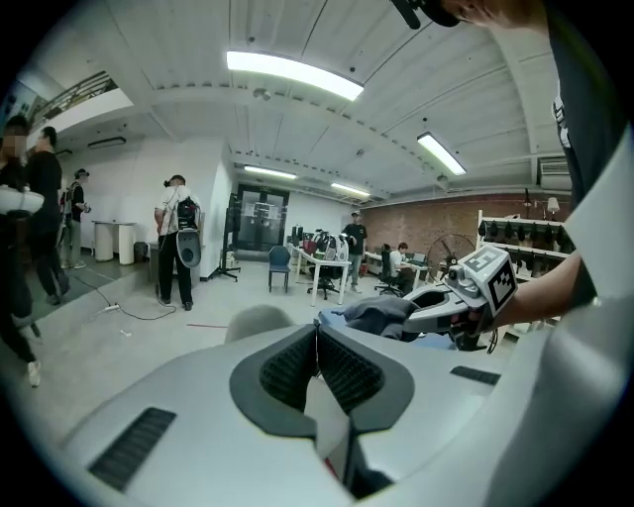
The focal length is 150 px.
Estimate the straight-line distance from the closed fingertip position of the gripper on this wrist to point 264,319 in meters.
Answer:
0.62

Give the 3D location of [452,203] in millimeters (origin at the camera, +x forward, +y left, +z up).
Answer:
(2927, -3457, 1172)

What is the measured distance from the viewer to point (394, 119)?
5.262ft

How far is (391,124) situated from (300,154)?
208.0 cm

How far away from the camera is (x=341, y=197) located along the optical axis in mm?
5666

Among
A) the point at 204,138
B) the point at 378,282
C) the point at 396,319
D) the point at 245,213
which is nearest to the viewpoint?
the point at 396,319

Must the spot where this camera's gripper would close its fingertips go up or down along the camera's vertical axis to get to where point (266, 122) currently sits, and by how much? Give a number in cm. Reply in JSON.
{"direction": "up", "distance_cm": 220.6}

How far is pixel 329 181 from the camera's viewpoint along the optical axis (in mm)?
4045

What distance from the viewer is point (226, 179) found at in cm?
314.9

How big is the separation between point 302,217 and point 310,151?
2.77 metres

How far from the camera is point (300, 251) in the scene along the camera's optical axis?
3.28 meters

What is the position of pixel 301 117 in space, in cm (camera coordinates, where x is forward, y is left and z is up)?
(172.7, 19.6, 189.5)

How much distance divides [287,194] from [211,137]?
135.05 inches

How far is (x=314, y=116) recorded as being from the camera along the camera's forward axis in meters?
1.67

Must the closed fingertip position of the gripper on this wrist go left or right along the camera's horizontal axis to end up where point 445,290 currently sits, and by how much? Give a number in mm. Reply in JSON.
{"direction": "right", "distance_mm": 209}

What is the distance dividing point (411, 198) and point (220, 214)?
17.299ft

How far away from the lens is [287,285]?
3.18 meters

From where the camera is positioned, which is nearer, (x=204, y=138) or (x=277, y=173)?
(x=204, y=138)

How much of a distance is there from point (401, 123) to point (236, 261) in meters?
5.29

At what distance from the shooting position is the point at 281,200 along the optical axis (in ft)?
17.92

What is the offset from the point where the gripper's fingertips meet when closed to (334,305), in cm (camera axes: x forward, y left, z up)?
(240.4, -32.1, -92.3)

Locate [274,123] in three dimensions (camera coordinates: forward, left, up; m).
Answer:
(2.051, 0.686, 2.147)

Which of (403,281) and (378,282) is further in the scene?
(378,282)

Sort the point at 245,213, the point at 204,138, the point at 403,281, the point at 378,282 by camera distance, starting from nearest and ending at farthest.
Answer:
the point at 204,138 → the point at 403,281 → the point at 378,282 → the point at 245,213

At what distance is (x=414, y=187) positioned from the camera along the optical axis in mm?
3781

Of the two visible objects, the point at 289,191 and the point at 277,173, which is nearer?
the point at 277,173

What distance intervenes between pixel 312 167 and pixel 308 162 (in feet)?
0.93
